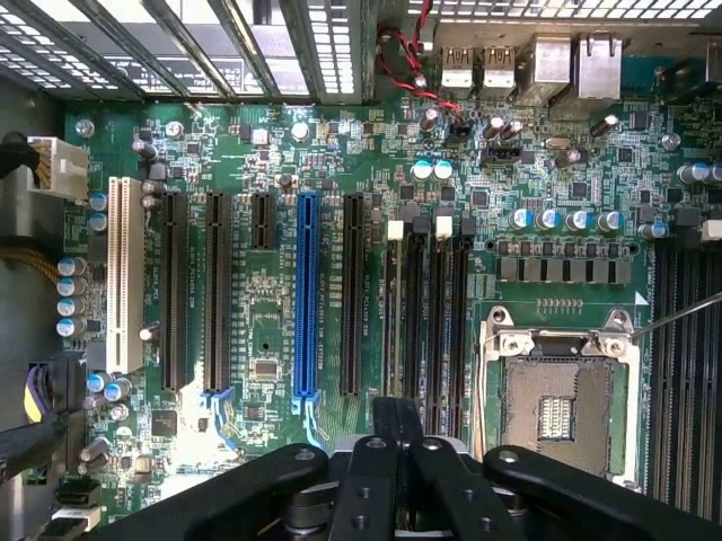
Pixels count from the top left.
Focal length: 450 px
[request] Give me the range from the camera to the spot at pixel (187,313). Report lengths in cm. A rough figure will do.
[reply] 21 centimetres
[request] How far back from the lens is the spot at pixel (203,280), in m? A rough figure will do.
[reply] 0.21 metres
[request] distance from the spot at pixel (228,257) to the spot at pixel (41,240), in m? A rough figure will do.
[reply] 0.08 metres
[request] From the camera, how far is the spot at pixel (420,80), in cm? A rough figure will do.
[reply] 19 centimetres
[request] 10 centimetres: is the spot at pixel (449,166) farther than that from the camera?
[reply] Yes
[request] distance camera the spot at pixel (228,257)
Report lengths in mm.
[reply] 205 millimetres
